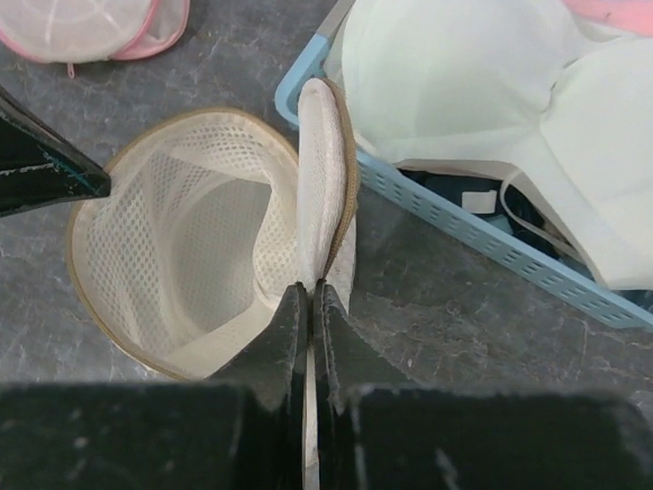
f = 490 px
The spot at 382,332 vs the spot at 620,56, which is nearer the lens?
Looking at the spot at 382,332 and the spot at 620,56, what sits nearer the lens is the spot at 620,56.
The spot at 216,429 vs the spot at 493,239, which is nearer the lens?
Looking at the spot at 216,429 and the spot at 493,239, what sits nearer the lens is the spot at 216,429.
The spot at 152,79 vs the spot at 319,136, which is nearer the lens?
Looking at the spot at 152,79 and the spot at 319,136, what sits nearer the lens is the spot at 319,136.
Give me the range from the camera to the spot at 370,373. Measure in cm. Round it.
The distance from the camera to the spot at 370,373 is 8 centimetres.
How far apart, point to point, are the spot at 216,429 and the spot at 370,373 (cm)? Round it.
The direct distance between the spot at 216,429 and the spot at 370,373 works out to 5 centimetres.
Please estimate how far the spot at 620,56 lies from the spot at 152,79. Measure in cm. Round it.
The real-world distance between the spot at 620,56 and the spot at 152,79 is approximately 37 centimetres.
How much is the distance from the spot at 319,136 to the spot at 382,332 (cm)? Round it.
Measured in 3D, the distance from the spot at 319,136 to the spot at 382,332 is 25 centimetres.
